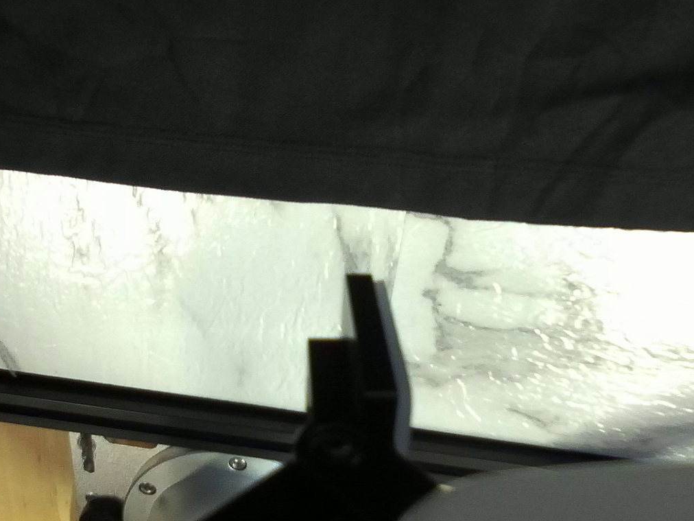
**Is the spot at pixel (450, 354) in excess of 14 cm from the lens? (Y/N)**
Y

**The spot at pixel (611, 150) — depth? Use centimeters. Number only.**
29.1

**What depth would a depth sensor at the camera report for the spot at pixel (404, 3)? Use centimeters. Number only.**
26.9

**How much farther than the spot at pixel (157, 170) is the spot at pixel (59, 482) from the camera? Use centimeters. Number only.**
10.5

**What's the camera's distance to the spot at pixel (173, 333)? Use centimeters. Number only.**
34.6

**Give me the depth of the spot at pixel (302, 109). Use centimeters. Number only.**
28.9

